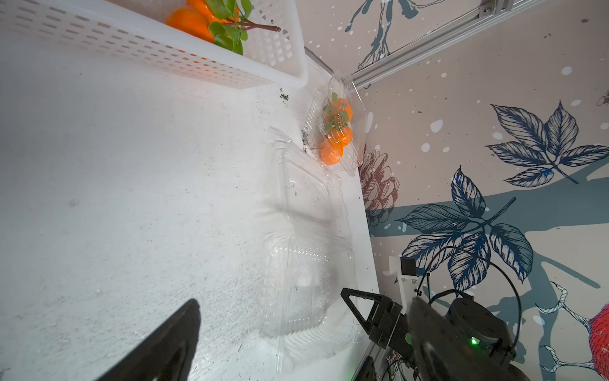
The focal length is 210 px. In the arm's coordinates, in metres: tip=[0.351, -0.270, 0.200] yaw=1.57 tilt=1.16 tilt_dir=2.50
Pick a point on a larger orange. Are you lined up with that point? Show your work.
Larger orange: at (185, 19)
Going straight down, the gripper lands at: (140, 289)
Error right in the picture ≈ -0.037 m (measured parallel to the ground, though from here the point appears right of the landing spot)
Error up in the picture ≈ 0.239 m
Picture right, in the arm's axes = (cos(yaw), sin(yaw)) = (cos(1.57), sin(1.57)) = (0.001, 1.000)
Picture up, in the arm's axes = (-sin(yaw), cos(yaw)) = (-1.000, 0.001)
Move = error right * picture right + error up * picture up = -0.037 * (0.001, 1.000) + 0.239 * (-1.000, 0.001) = (-0.239, -0.037) m
New position = tip + move = (0.351, -0.270) + (-0.239, -0.037) = (0.112, -0.307) m
Distance to move = sqrt((-0.239)^2 + (-0.037)^2) = 0.242 m
Lined up (within 0.02 m)? 0.242 >= 0.02, so no
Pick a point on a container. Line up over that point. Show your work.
Container: at (309, 323)
Going straight down, the gripper lands at: (140, 289)
Error right in the picture ≈ 0.271 m
Error up in the picture ≈ -0.065 m
Picture right, in the arm's axes = (cos(yaw), sin(yaw)) = (cos(1.57), sin(1.57)) = (0.001, 1.000)
Picture up, in the arm's axes = (-sin(yaw), cos(yaw)) = (-1.000, 0.001)
Move = error right * picture right + error up * picture up = 0.271 * (0.001, 1.000) + (-0.065) * (-1.000, 0.001) = (0.065, 0.271) m
New position = tip + move = (0.351, -0.270) + (0.065, 0.271) = (0.416, 0.001) m
Distance to move = sqrt(0.065^2 + 0.271^2) = 0.279 m
Lined up before moving (within 0.02 m)? 0.279 >= 0.02, so no
